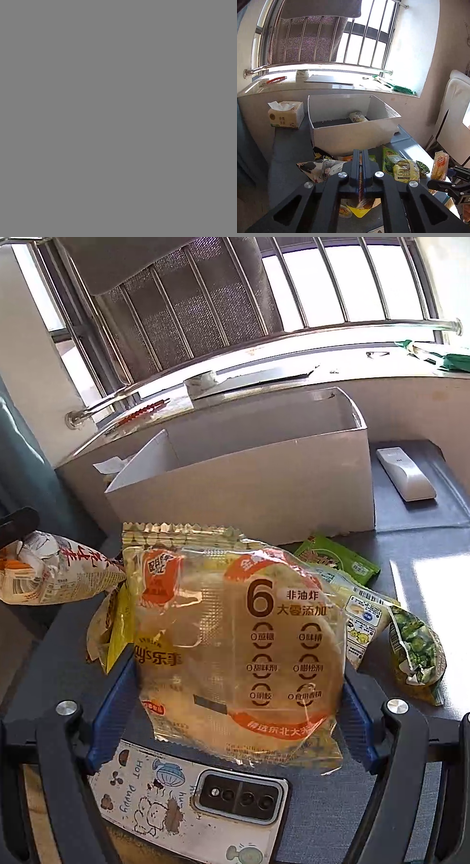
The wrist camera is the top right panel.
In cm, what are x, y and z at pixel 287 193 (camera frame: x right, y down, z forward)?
(-16.2, 17.8, 17.7)

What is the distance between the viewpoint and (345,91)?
1.714ft

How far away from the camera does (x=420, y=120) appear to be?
0.877 metres

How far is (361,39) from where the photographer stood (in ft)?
2.566

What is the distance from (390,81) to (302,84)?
2.506ft

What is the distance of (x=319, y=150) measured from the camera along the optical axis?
252 mm

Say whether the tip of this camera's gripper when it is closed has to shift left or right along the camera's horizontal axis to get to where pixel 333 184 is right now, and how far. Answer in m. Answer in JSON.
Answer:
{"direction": "left", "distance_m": 0.022}

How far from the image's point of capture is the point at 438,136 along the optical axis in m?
0.748

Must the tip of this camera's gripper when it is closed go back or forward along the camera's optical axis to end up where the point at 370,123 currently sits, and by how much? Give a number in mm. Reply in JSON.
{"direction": "forward", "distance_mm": 165}

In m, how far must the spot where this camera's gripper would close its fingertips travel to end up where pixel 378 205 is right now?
0.185

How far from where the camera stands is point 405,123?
819 millimetres

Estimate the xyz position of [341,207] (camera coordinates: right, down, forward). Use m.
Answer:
(-0.026, 0.175, 0.159)

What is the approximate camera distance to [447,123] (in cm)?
60.8

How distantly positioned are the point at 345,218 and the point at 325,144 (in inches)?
7.27

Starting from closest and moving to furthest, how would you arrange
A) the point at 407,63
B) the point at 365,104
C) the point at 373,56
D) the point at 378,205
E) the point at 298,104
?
the point at 378,205, the point at 298,104, the point at 365,104, the point at 407,63, the point at 373,56

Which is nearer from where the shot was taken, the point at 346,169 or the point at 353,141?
the point at 346,169

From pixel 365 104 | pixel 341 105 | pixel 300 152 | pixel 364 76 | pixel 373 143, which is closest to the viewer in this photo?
pixel 300 152

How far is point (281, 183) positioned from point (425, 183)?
42.0 centimetres

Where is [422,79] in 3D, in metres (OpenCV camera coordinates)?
(0.508, -0.295, 0.683)

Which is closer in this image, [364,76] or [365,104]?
[365,104]

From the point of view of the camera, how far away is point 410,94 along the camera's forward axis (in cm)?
72.3

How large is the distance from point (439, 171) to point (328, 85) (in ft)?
1.819

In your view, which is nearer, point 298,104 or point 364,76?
point 298,104

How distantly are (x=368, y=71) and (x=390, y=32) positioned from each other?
1.713ft

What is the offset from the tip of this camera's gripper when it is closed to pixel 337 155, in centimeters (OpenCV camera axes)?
(-5.6, 6.8, 17.8)

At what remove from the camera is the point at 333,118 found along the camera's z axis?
47.3cm

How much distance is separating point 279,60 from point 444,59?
133.5 centimetres
